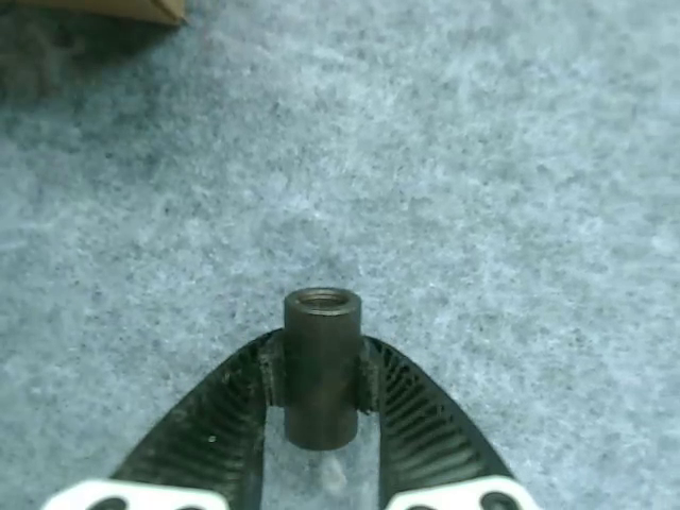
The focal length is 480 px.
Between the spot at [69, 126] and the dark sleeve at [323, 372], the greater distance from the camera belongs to the spot at [69, 126].
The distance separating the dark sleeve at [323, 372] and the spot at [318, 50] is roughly 8.4 centimetres.
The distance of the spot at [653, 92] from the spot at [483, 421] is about 10.0 centimetres.
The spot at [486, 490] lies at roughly 7.4 centimetres from the camera.
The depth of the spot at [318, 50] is 12.9 centimetres.
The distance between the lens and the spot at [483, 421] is 13.6 centimetres.
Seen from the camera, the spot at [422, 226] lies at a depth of 13.1 centimetres.
